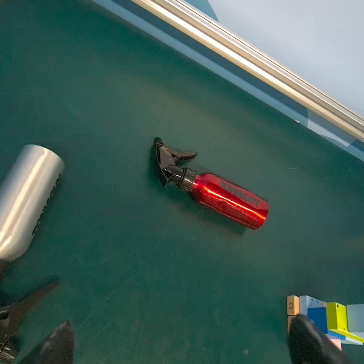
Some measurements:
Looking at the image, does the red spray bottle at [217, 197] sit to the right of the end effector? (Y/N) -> Y
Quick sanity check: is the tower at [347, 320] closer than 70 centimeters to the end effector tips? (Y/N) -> Y
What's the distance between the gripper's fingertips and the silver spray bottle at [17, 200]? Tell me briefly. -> Looks like 21.5 centimeters.
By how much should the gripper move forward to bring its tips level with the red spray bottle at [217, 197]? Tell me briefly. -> 23.4 centimeters forward.
